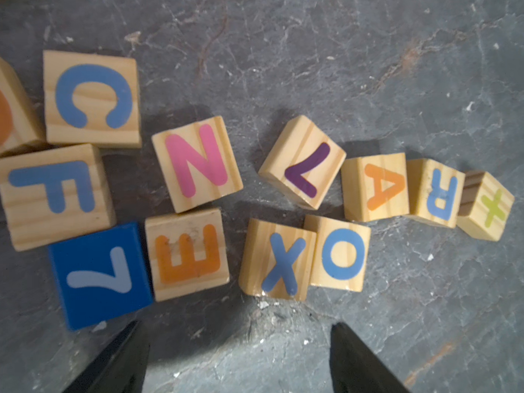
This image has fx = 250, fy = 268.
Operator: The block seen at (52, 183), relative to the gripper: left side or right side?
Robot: Left.
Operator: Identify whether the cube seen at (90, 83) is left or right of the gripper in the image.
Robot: Left.
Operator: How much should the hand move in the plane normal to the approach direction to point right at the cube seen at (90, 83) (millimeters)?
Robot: Left: 52 millimeters and up: 80 millimeters.
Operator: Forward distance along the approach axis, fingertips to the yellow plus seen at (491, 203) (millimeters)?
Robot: Roughly 69 millimeters.
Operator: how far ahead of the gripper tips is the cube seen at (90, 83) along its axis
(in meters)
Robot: Roughly 0.035 meters.
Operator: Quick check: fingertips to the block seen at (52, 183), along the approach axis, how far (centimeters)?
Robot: Roughly 1.7 centimeters.
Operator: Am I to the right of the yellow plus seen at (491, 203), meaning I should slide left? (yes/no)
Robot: No.
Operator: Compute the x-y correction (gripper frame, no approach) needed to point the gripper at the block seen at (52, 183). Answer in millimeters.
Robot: Left: 63 millimeters and up: 52 millimeters.
